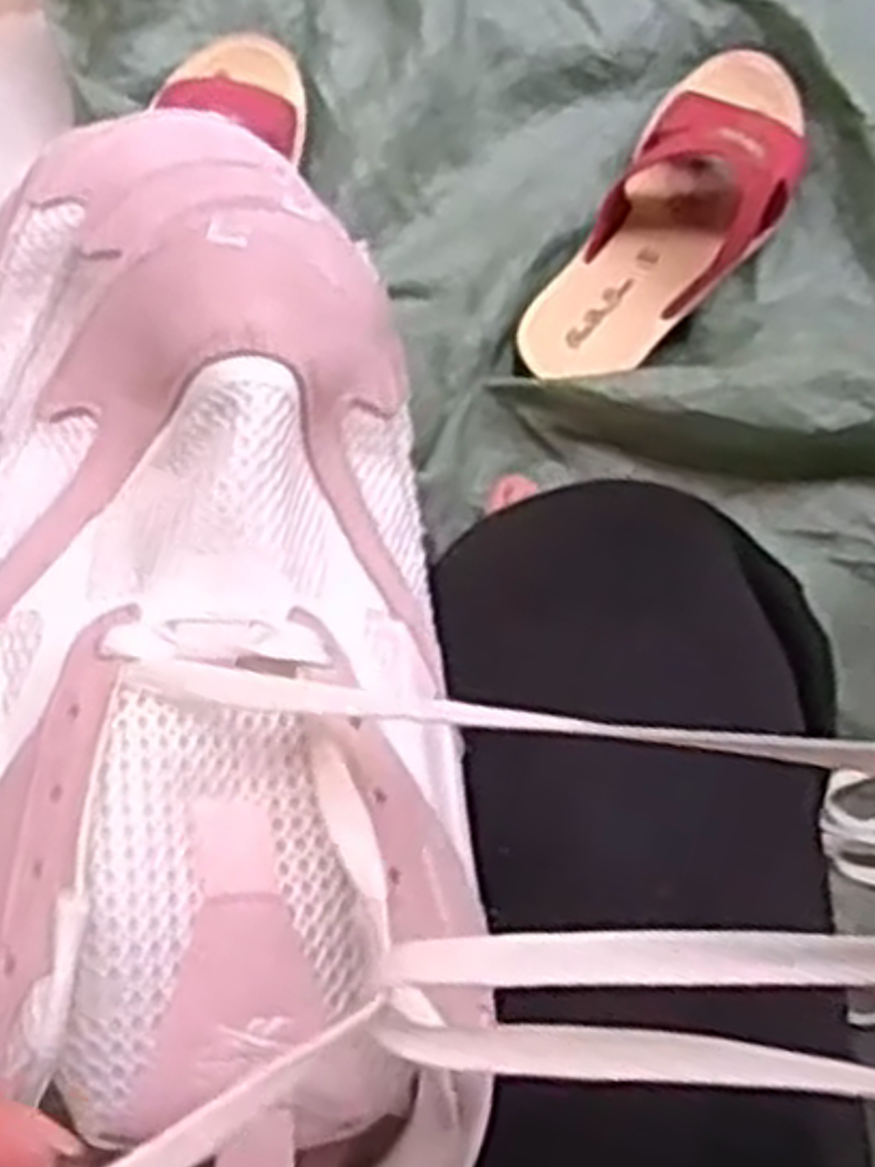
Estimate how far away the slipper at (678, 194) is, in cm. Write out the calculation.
Edge pixels: (765, 53), (553, 381)
Physical size across the line of sight ~ 21.2 cm
Apparent size = sqrt((765 - 553)**2 + (381 - 53)**2) = 391 px
Focal length ~ 1520 px
Depth = focal length * physical size / apparent size = 1520 * 21.2 / 391 = 82.4 cm
